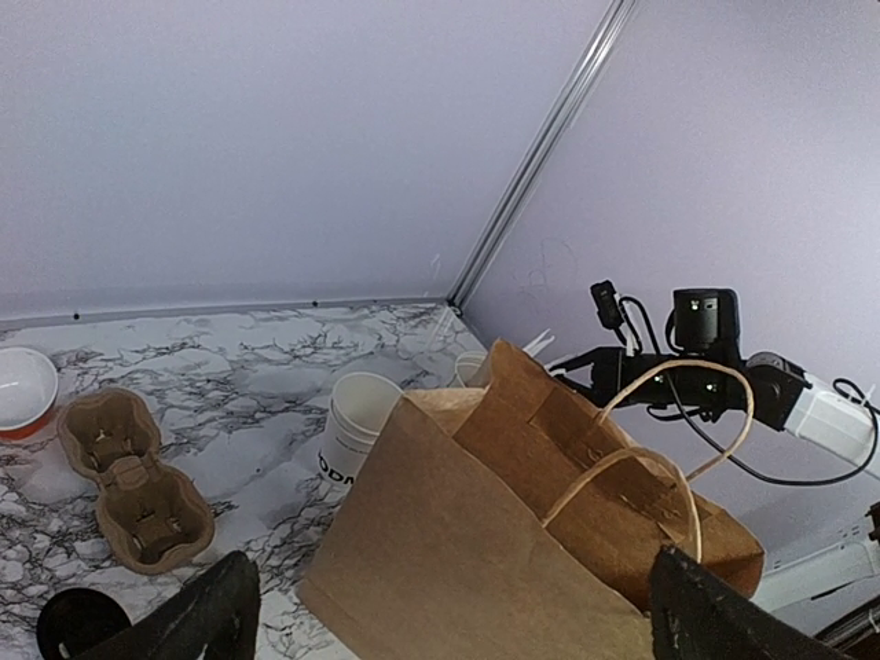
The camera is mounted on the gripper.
the depth at the black lid? Round it.
Somewhere near 27 centimetres.

Side offset from my fingertips to the black lid? Round it.
31 centimetres left.

